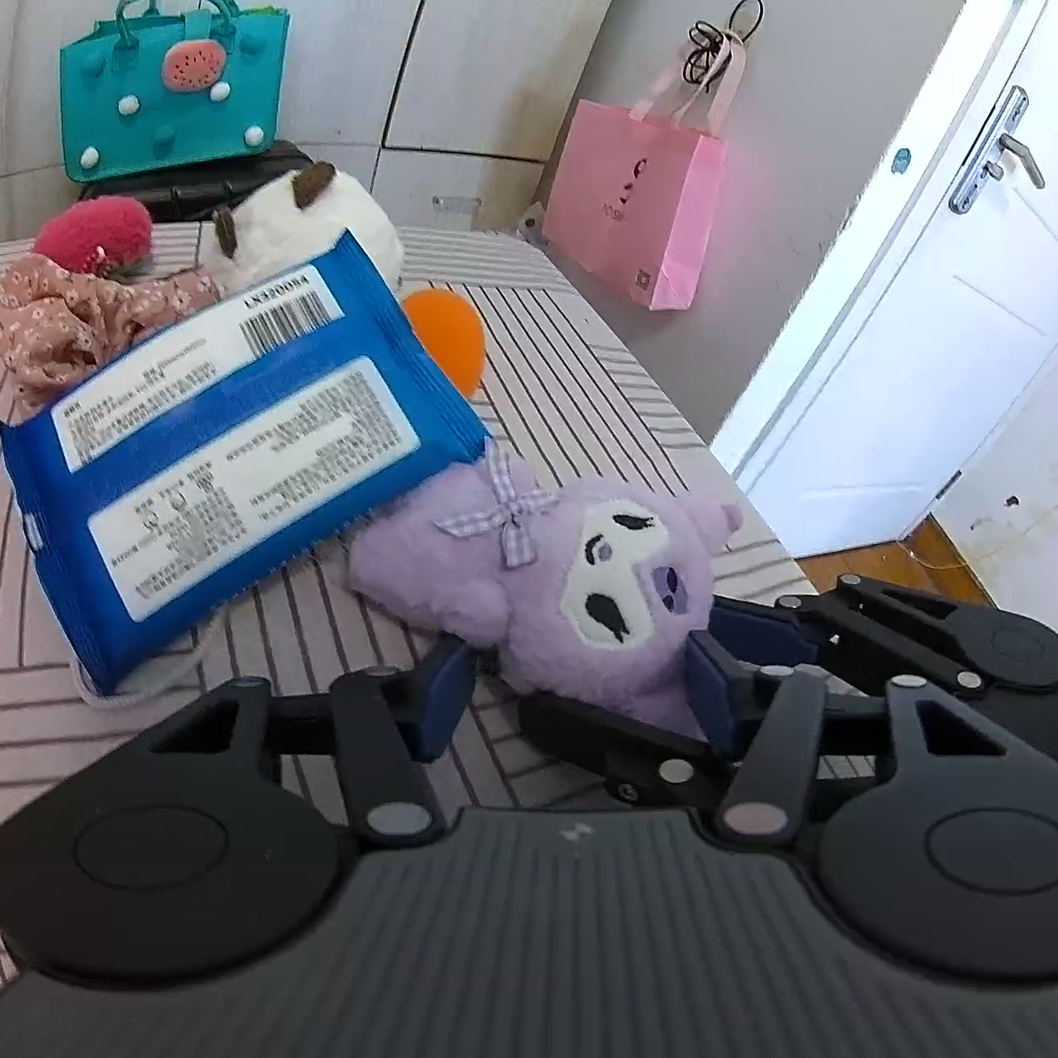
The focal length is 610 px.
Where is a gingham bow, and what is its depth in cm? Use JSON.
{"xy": [513, 509], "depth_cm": 16.1}
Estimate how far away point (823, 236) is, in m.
0.643
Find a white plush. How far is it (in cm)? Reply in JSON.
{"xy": [277, 237], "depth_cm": 18.3}
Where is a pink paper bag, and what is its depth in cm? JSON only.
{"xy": [635, 189], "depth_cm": 79.7}
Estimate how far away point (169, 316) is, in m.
0.162
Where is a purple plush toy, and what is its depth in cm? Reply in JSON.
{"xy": [590, 585], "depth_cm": 15.4}
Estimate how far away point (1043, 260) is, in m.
0.798
